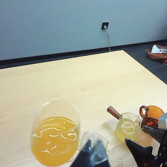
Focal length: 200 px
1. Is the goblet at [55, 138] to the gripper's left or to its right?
Pretty sure it's left.
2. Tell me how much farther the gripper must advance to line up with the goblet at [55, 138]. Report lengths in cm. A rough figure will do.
14cm in the pointing direction.
